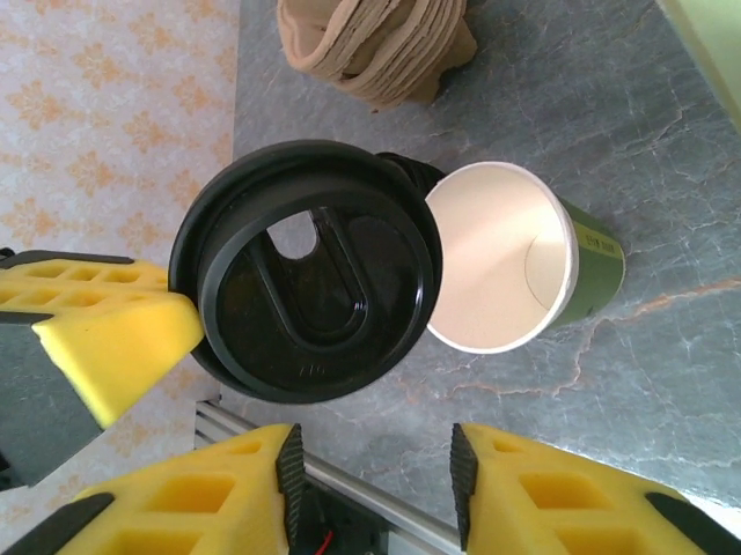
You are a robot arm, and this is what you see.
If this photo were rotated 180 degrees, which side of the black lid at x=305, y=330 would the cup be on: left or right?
left
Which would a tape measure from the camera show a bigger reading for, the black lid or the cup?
the cup
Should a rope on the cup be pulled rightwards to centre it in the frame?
no
